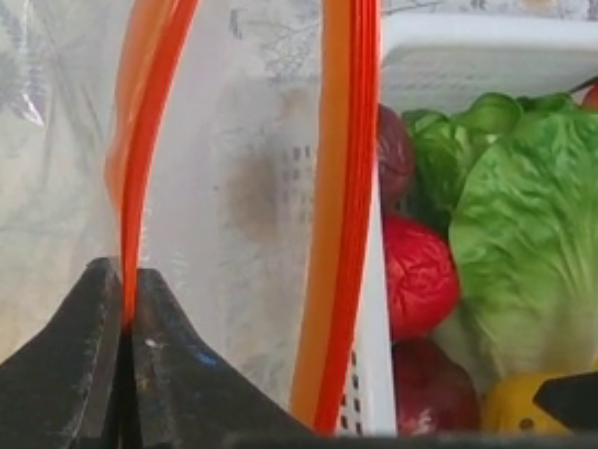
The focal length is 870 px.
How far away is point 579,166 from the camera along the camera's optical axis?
0.448 m

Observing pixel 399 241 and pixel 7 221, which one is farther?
pixel 399 241

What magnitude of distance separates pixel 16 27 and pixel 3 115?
3.8cm

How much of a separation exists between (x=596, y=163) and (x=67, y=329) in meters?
0.387

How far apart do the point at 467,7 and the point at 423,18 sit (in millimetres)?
198

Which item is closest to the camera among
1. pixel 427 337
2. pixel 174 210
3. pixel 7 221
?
pixel 7 221

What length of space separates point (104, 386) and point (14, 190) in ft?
0.914

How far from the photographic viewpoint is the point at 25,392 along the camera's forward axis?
8.5 centimetres

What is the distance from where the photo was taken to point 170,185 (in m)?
0.421

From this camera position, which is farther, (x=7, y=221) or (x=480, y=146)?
(x=480, y=146)

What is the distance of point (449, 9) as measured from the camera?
0.557m

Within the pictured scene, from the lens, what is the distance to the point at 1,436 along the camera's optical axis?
0.074m

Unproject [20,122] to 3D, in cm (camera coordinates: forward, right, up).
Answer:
(34.8, -11.7, 4.3)

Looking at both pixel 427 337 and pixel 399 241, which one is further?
pixel 427 337

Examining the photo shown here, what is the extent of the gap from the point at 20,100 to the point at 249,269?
155 millimetres

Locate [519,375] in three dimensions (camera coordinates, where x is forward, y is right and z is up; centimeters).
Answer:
(48.0, 11.2, -7.8)

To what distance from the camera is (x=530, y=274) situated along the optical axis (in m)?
0.457

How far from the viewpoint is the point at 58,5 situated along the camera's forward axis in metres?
0.356

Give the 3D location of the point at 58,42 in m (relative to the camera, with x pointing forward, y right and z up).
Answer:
(0.357, -0.103, 0.078)

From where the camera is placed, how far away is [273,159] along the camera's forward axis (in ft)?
1.502

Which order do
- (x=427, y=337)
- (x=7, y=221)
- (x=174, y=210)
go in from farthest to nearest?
(x=427, y=337), (x=174, y=210), (x=7, y=221)

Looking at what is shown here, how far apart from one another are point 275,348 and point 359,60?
317mm

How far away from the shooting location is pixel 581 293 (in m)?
0.466
